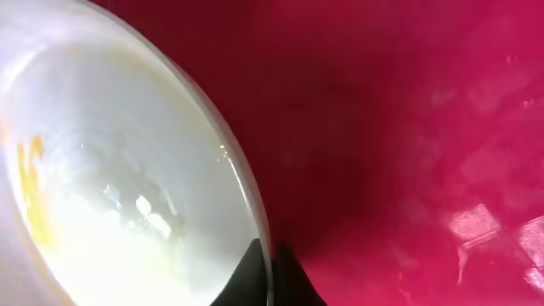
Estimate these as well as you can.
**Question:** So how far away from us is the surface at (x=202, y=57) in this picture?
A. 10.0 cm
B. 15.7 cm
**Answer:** A.

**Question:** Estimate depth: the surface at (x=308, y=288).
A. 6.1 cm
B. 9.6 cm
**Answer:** A.

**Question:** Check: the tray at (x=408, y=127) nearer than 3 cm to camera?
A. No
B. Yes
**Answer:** A.

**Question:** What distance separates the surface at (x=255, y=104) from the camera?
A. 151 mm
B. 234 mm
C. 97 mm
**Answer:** C.

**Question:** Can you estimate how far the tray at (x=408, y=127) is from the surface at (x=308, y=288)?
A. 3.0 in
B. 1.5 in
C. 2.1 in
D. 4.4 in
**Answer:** C.

